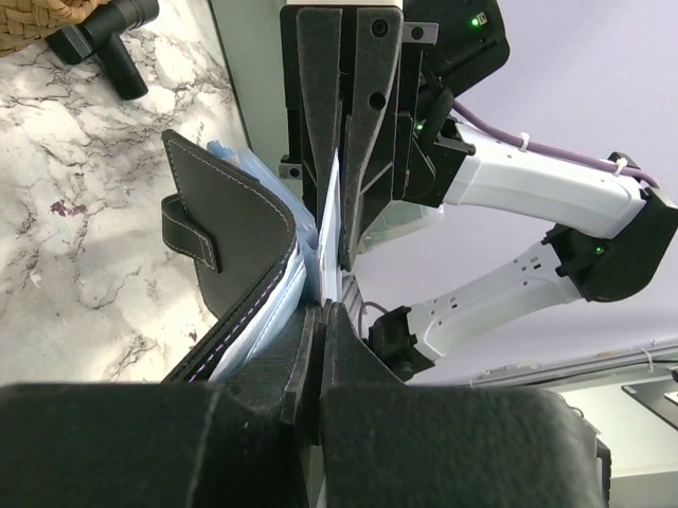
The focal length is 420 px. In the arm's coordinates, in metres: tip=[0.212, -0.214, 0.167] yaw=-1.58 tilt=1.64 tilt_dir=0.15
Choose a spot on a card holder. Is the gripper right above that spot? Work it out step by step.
Card holder: at (225, 221)
Where the gripper would land: (3, 400)
Gap right in the image ≈ -0.034 m (as if seen from straight overhead; perspective puts the point's pixel right of the landing spot)
Gap up in the image ≈ 0.024 m
Image right, in the arm's axes = (cos(yaw), sin(yaw)) = (cos(-1.58), sin(-1.58)) = (-0.009, -1.000)
Image up, in the arm's axes = (-sin(yaw), cos(yaw)) = (1.000, -0.009)
Move = gap right × image right + gap up × image up = -0.034 × (-0.009, -1.000) + 0.024 × (1.000, -0.009) = (0.024, 0.034) m
New position = tip + move = (0.212, -0.214) + (0.024, 0.034) = (0.236, -0.180) m
Distance to move = √(0.024² + 0.034²) = 0.042 m
Lined up (within 0.02 m)? 0.042 ≥ 0.02, so no
